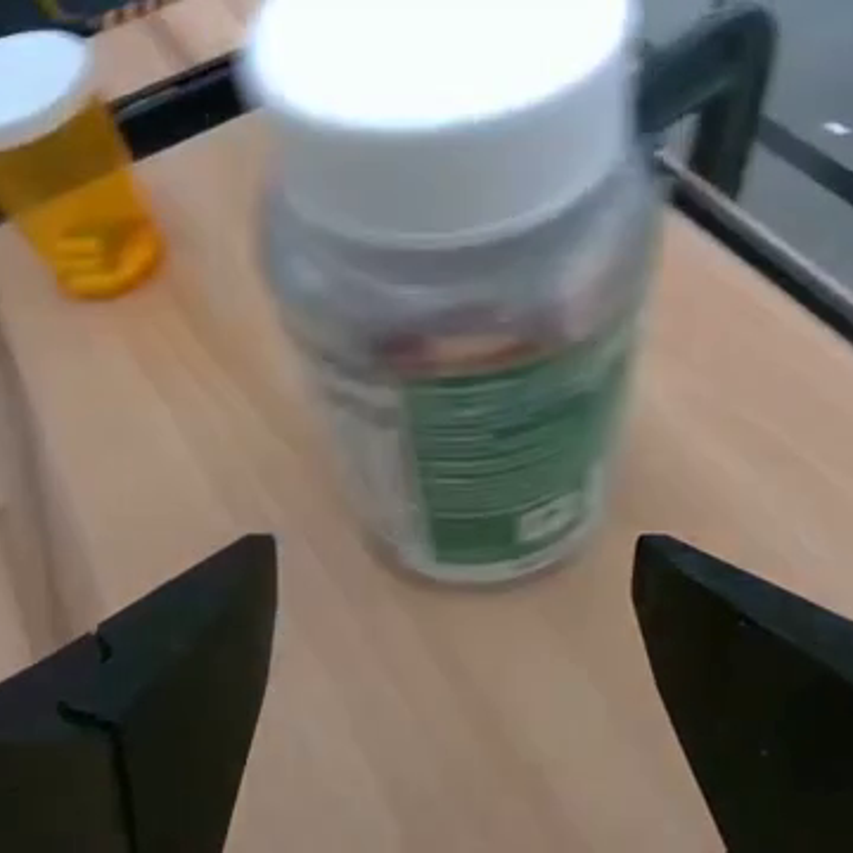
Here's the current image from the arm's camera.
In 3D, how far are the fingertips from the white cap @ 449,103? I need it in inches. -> 2.4
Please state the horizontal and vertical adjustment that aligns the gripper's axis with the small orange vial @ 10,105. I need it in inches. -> left 4.2; up 2.6
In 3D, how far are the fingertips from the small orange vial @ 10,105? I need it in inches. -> 6.7
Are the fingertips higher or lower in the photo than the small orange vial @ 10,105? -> lower
